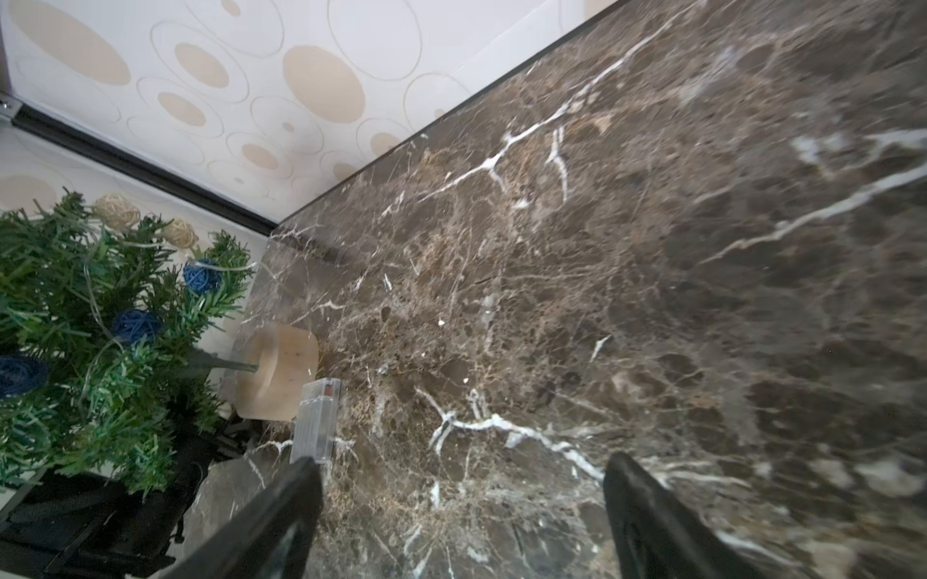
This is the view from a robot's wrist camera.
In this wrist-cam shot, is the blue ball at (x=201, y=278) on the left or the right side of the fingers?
left
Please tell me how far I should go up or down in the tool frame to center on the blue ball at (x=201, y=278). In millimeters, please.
36 down
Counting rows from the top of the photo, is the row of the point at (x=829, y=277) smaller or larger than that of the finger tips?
smaller
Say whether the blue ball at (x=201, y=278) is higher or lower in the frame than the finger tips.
higher
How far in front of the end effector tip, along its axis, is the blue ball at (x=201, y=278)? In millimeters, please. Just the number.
201
